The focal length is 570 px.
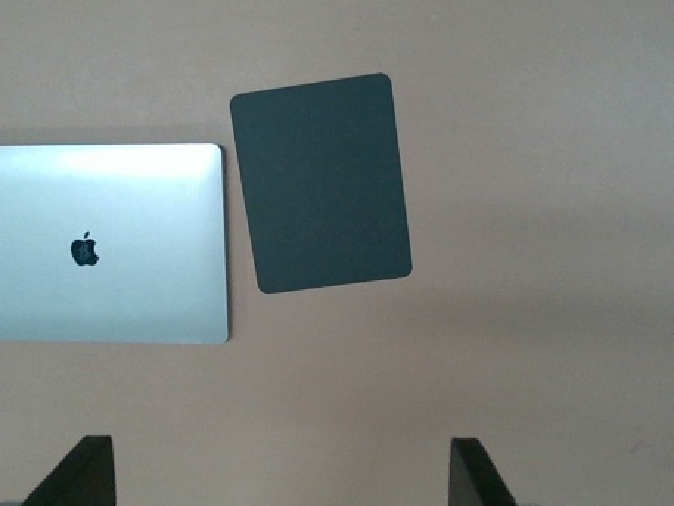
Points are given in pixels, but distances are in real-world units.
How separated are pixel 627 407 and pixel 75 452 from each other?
628mm

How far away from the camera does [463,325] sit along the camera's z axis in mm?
612

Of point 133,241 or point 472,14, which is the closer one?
point 472,14

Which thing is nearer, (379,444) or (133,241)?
(133,241)

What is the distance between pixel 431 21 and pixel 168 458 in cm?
54.8

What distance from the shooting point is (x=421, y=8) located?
557 millimetres

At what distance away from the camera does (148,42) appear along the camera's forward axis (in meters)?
0.566

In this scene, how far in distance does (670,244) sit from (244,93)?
1.515 ft

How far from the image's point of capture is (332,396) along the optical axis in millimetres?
628

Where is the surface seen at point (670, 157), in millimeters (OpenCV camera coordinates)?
(333, -96, 579)

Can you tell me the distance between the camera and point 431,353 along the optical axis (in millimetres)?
618

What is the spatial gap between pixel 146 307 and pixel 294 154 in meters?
0.228

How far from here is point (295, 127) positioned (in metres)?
0.577

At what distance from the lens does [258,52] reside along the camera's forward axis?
22.28 inches

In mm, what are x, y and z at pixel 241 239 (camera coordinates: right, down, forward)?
(-101, -14, 599)

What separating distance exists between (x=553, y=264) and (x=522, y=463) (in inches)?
8.90

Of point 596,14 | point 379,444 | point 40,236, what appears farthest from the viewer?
point 379,444

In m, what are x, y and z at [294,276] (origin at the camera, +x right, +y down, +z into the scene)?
(-0.046, 0.025, 0.605)

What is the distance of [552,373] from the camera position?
2.035ft

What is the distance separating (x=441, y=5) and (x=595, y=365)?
0.405 m

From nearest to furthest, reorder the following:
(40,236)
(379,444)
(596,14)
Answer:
(596,14)
(40,236)
(379,444)

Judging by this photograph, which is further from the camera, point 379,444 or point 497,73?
point 379,444

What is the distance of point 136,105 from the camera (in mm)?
577
